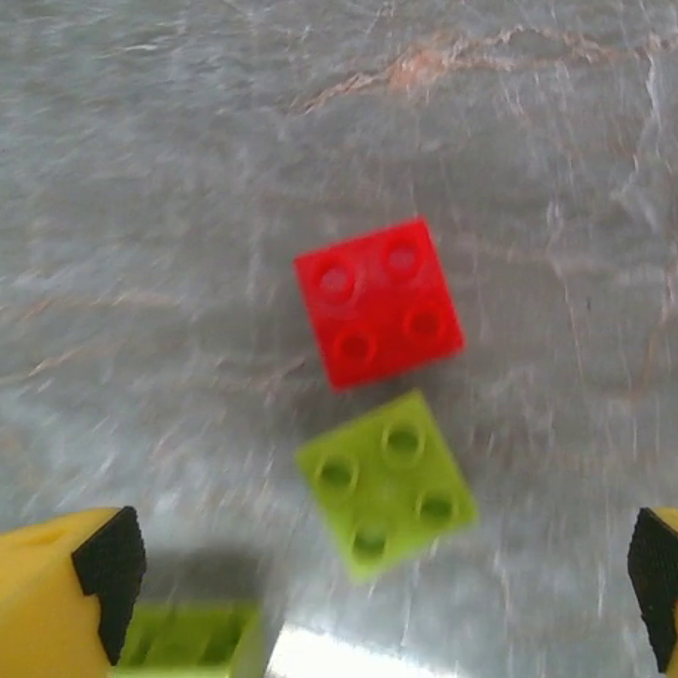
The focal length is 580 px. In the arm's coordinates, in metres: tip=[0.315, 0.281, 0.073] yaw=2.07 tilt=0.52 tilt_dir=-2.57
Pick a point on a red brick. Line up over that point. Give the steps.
Red brick: at (380, 303)
Going straight down, the gripper lands at: (391, 485)
Gap right in the image ≈ -0.002 m
Gap up in the image ≈ 0.040 m
Image right, in the arm's axes = (cos(yaw), sin(yaw)) = (cos(2.07), sin(2.07)) = (-0.479, 0.878)
Image up, in the arm's axes = (-sin(yaw), cos(yaw)) = (-0.878, -0.479)
Move = gap right × image right + gap up × image up = -0.002 × (-0.479, 0.878) + 0.040 × (-0.878, -0.479) = (-0.034, -0.021) m
Target = tip + move = (0.315, 0.281) + (-0.034, -0.021) = (0.281, 0.260) m
Distance to move = √((-0.034)² + (-0.021)²) = 0.040 m
Lined up already (within 0.02 m)? 0.040 ≥ 0.02, so no
